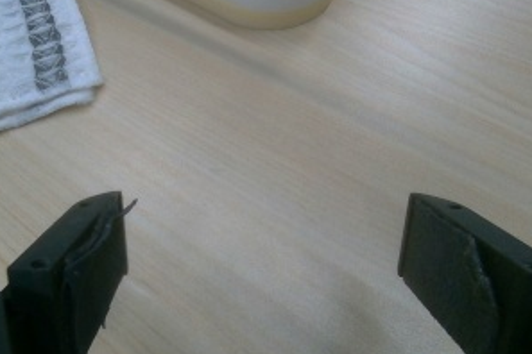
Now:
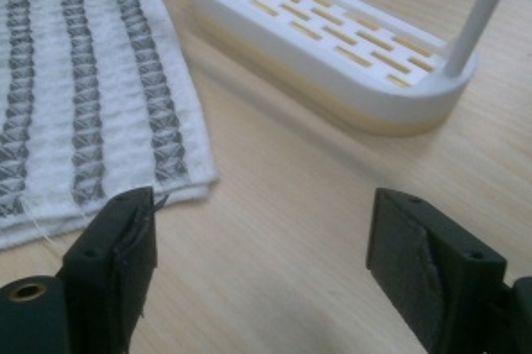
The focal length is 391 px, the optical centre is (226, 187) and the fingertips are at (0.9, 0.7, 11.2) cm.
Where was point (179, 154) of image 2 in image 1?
[60, 64]
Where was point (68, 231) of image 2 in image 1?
out of view
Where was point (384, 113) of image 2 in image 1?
[259, 3]
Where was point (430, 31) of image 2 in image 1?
out of view
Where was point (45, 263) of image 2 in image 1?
out of view
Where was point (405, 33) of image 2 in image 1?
out of view
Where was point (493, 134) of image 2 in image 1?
[367, 18]
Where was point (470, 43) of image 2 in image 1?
out of view
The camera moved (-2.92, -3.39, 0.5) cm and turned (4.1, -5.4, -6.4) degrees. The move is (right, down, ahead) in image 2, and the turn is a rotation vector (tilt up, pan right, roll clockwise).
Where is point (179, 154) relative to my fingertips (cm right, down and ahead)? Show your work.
In image 1: (60, 64)
Lens distortion: small
With the camera's turn undone = (60, 64) rotated by (-4.1, 5.4, 6.4) degrees = (117, 83)
Parallax in y = 83 - 154 = -71 px
Pixels from centre = 83 - 187 = -104 px
Depth = (focal length * move down - pixels from centre * move ahead) / parallax = (391 * (-3.39) - (-104) * 0.5) / (-71) = (-1325.49 - (-52)) / (-71) = -1273.49 / (-71) = 17.9 cm
Right of the camera = (x - centre x) * depth / focal length = (179 - 226) * 17.9 / 391 = -2.2 cm
Down from the camera = (y - centre y) * depth / focal length = (154 - 187) * 17.9 / 391 = -1.5 cm
From the fingertips = (right, down, depth) - fingertips = (-2.2, -1.5, 17.9) - (0.9, 0.7, 11.2) = (-3.1, -2.2, 6.7) cm
Would closing now pinch that exact spot? no
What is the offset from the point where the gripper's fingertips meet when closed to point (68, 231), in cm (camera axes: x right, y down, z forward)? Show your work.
In image 1: out of view, so can't triangulate
Depth: about 15.8 cm
Right of the camera = (x - centre x) * depth / focal length = (68 - 226) * 15.8 / 391 = -6.4 cm
Down from the camera = (y - centre y) * depth / focal length = (231 - 187) * 15.8 / 391 = 1.8 cm
From the fingertips = (right, down, depth) - fingertips = (-6.4, 1.8, 15.8) - (0.9, 0.7, 11.2) = (-7.3, 1.1, 4.6) cm
Would closing now pinch that exact spot? no
